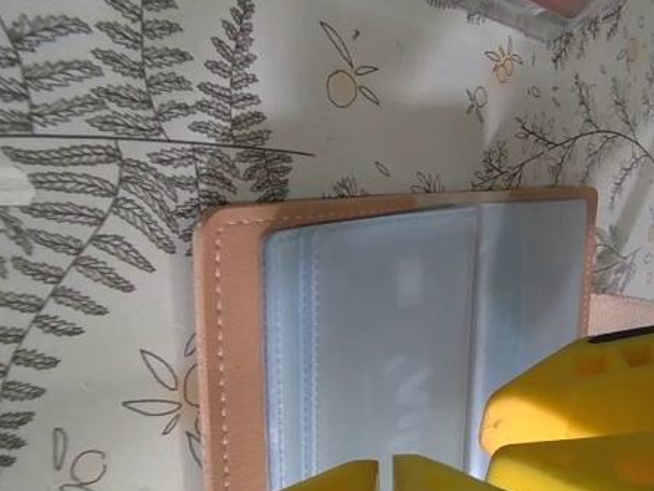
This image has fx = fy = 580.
Input: depth check: the spot at pixel (15, 161) beyond the spot at pixel (610, 246)?
Output: no
Input: Which one is closer up, the spot at pixel (597, 474) or the spot at pixel (520, 319)? Reply in plain English.
Output: Closer: the spot at pixel (597, 474)
Input: Measure how far the spot at pixel (15, 161) and the spot at pixel (601, 322) are from each other. Reply in plain English.
Output: ~8.0 in
Input: If I'm looking through this camera, how far away is the spot at pixel (601, 322)? Reply in plain English.
Output: Around 8.5 in.
Input: Please tell me the depth of the spot at pixel (433, 379) as seen from the camera. Reply in plain English.
Output: Roughly 5.6 in.
Input: What's the distance from my viewpoint to the spot at pixel (156, 311)? Reply in plain English.
Output: Approximately 4.1 in.
Input: How far is the spot at pixel (520, 319) to the spot at pixel (433, 379)? Reply in plain English.
Output: Straight line: 1.7 in.
Input: Can you estimate how far the spot at pixel (156, 311) is from the spot at pixel (597, 474)? Reply in plain English.
Output: Roughly 3.3 in in a straight line.
